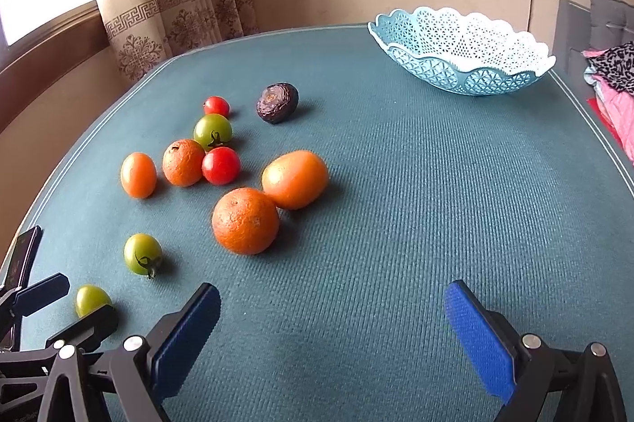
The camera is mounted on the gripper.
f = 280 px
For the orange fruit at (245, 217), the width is 38 millimetres.
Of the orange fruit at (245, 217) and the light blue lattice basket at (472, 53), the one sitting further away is the light blue lattice basket.
